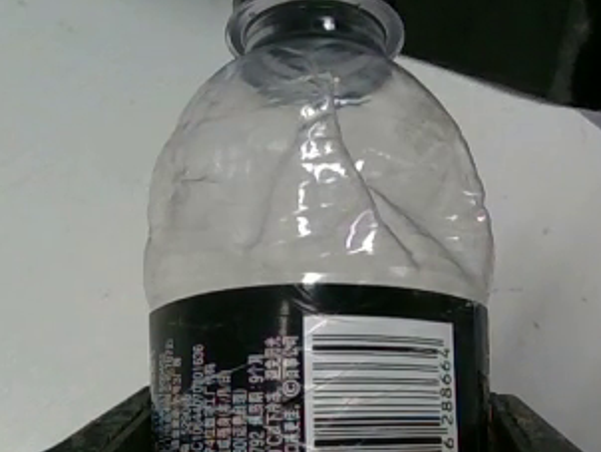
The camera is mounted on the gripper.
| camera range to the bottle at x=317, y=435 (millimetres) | 107 |
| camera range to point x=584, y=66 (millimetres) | 213 |
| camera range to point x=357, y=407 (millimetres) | 109 |
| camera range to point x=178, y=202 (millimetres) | 130 |
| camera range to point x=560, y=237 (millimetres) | 526 |
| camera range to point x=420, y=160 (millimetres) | 129 |
